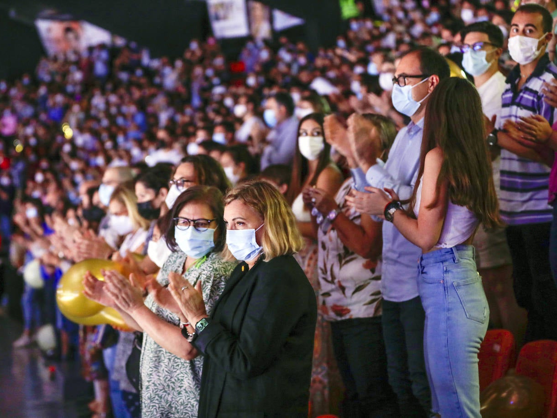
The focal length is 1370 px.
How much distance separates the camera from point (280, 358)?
4383 mm

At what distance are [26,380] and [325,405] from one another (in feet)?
20.3

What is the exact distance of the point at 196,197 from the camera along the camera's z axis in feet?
19.0

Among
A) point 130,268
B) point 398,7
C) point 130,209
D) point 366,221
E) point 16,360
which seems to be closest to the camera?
point 366,221

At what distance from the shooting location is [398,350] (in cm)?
583

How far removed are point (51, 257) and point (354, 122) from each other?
7.76 m

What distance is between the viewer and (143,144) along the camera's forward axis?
22.9 m

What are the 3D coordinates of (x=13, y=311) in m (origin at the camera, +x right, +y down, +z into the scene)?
(-3.72, 1.44, 19.14)

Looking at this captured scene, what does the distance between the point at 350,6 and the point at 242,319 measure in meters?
29.3

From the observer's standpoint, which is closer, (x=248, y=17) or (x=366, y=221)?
(x=366, y=221)

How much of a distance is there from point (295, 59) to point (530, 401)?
73.6 ft

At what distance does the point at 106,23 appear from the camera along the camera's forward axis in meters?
41.6

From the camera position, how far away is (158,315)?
218 inches

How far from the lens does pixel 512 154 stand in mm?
6718

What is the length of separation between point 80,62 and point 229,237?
39093 millimetres

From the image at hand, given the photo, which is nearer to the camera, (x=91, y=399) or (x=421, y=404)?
(x=421, y=404)

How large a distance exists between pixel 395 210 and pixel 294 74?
69.4ft

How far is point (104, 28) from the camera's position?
137 feet

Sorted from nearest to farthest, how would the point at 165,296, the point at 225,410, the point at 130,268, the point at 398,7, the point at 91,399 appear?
1. the point at 225,410
2. the point at 165,296
3. the point at 130,268
4. the point at 91,399
5. the point at 398,7

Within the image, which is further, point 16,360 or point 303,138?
point 16,360

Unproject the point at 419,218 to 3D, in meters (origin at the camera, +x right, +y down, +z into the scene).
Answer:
(0.50, 0.03, 4.87)

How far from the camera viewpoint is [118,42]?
1737 inches

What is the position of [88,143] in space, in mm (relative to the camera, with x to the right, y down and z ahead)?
(-4463, -1539, 32085)
